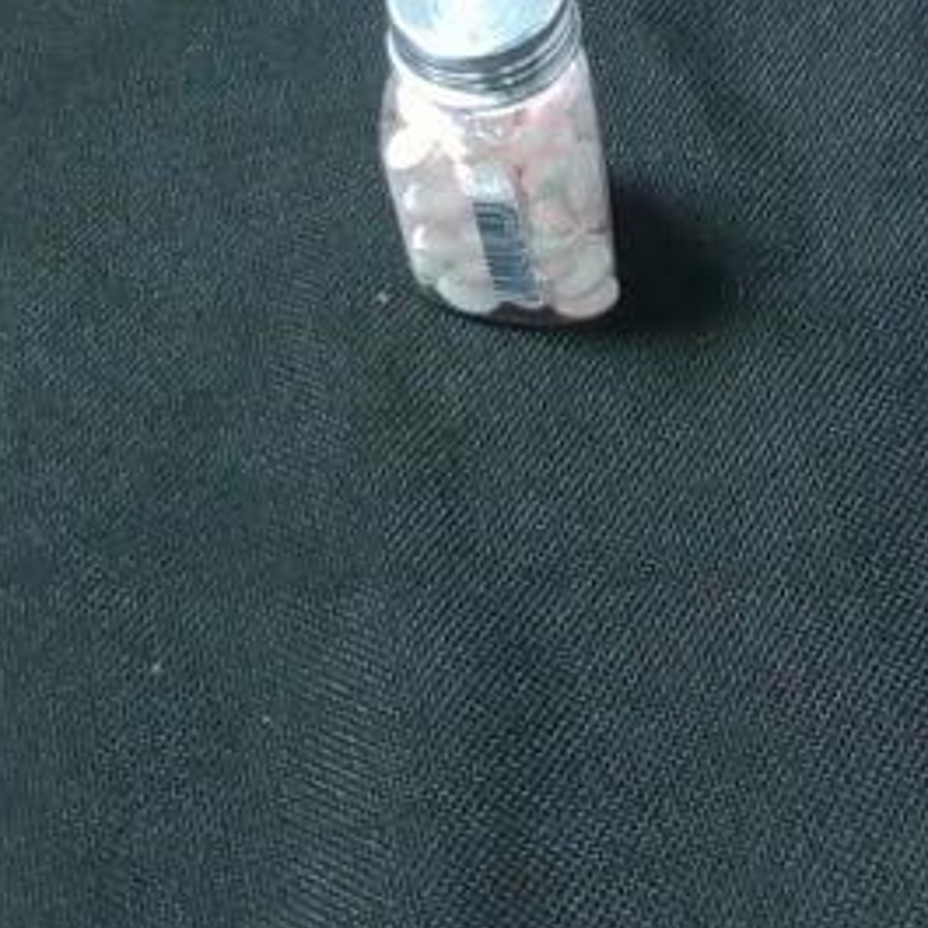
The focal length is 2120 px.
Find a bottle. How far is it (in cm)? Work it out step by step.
Location: (495, 141)
Endpoints: (380, 143), (595, 107)
Size in the image = √((595 - 380)² + (143 - 107)²) = 218 px
Physical size ≈ 4.0 cm
Depth = focal length × physical size / size in the image = 2120 × 4.0 / 218 = 38.9 cm
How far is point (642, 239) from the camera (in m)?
0.421
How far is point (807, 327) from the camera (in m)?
0.405
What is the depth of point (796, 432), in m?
0.394
